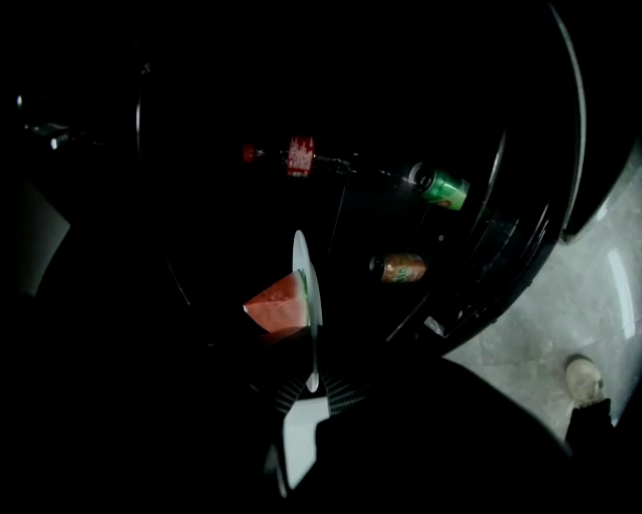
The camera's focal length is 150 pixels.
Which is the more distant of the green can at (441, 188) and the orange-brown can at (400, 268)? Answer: orange-brown can
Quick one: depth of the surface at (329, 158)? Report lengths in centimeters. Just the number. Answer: 18.2
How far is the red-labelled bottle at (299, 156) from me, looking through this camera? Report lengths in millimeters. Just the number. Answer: 170
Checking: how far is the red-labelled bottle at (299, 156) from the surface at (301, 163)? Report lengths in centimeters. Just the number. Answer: 0.9
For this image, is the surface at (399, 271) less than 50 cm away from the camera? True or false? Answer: True.
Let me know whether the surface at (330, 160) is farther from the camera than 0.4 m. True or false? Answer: False.
